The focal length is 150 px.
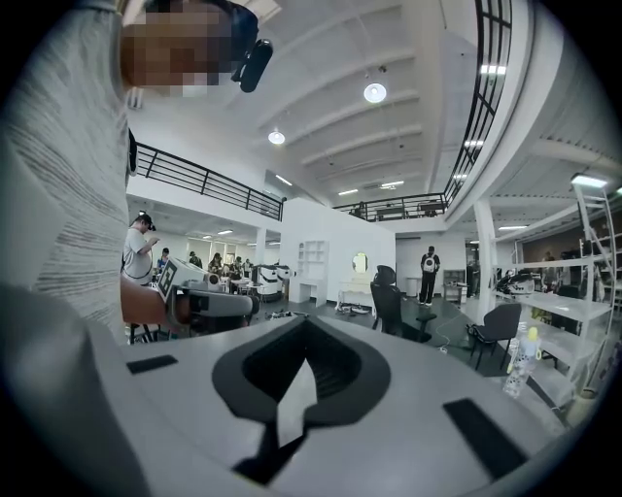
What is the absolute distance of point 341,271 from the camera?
4.141m

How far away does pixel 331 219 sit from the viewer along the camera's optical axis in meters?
4.503

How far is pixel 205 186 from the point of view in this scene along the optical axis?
363.4 centimetres

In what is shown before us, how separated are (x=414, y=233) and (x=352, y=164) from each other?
4373mm

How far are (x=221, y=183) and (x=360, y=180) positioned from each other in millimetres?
6967

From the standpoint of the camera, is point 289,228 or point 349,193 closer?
point 289,228

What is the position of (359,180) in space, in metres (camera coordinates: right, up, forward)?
(2.786, 3.718, 7.692)

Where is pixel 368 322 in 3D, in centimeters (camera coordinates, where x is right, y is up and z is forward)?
(123.2, -162.8, 274.3)

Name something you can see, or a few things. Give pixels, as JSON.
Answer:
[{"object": "bottle", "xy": [522, 361]}]

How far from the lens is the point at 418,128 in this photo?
12.672ft

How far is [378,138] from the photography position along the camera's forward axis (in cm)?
472.0

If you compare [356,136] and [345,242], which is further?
[356,136]

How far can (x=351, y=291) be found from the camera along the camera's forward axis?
11.871 feet

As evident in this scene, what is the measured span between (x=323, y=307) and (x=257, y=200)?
4381mm

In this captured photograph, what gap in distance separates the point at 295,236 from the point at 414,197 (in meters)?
4.440

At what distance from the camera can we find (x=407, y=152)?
5.136m

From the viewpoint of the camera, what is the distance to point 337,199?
9560 millimetres

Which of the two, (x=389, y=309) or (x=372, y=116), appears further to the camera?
(x=372, y=116)
